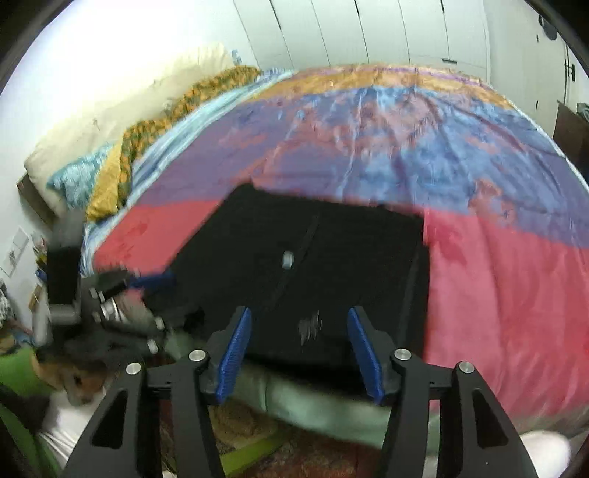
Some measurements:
The distance between the lens and the point at (334, 168) is 36 cm.
Given the point at (193, 150) and the point at (376, 389), the farther one from the lens is the point at (193, 150).
From the look of it, the point at (139, 157) is 69 cm from the camera.
The distance between the lens and the point at (452, 237) is 22 cm.
The point at (313, 176) and the point at (279, 217) are 13 cm apart.
From the camera's viewpoint, the farther of the point at (313, 176) and the point at (279, 217) is the point at (313, 176).
